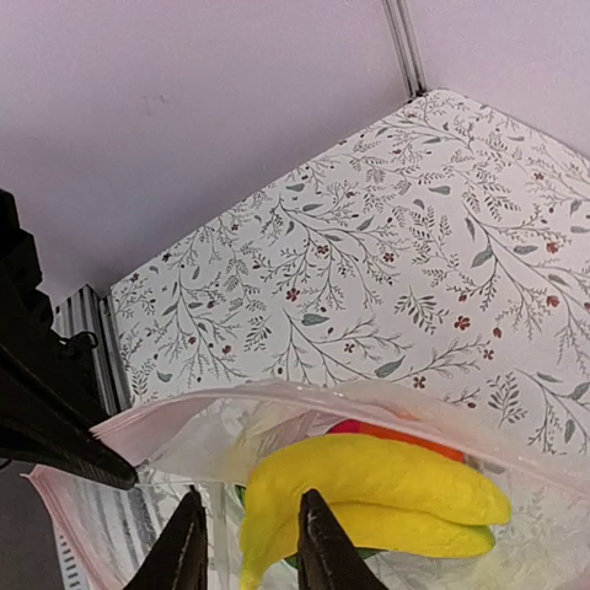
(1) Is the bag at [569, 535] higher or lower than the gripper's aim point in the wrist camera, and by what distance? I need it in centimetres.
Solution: down 19.1
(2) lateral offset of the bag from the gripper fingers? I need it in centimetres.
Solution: right 26.5
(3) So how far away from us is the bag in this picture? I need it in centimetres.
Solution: 23.0
